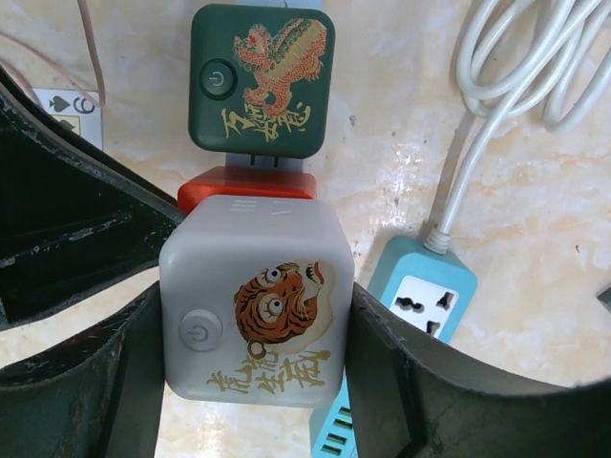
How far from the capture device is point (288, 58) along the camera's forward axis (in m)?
0.158

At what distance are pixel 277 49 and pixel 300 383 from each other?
120mm

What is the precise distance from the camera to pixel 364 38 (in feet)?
0.779

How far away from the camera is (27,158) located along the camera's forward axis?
0.388ft

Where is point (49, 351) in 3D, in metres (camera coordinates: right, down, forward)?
(-0.053, 0.025, 0.081)

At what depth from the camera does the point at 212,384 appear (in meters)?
0.121

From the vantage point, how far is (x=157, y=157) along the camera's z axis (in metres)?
0.253

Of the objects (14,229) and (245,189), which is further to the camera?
(245,189)

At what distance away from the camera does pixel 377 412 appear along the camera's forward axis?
0.311 feet

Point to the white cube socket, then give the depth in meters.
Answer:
(254, 301), 0.116 meters

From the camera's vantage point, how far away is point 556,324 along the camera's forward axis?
28.2 centimetres

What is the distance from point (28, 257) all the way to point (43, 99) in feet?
0.541

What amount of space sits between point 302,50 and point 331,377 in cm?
11.8

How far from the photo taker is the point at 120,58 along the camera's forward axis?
238mm

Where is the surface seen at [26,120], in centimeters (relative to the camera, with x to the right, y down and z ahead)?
(-7.9, -3.1, 10.9)

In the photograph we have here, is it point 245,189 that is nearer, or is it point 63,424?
point 63,424

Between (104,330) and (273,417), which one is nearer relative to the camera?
(104,330)

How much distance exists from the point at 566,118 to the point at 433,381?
208 millimetres
